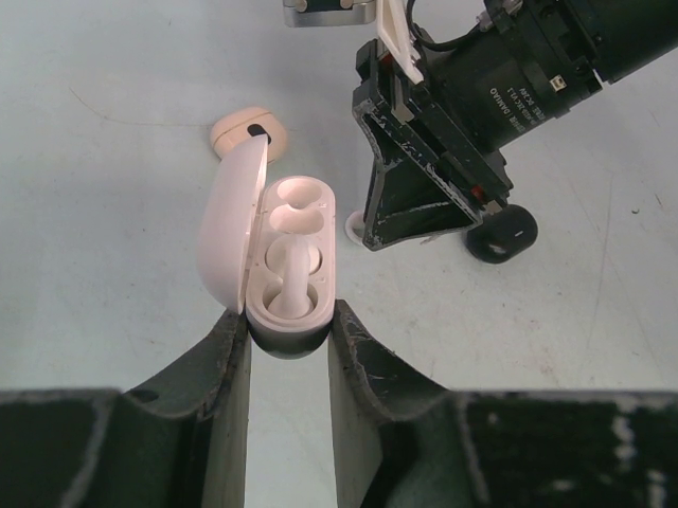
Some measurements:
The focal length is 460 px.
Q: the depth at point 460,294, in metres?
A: ~0.345 m
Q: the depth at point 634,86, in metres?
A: ~0.596 m
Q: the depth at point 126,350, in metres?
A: ~0.242 m
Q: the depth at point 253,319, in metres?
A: ~0.116 m
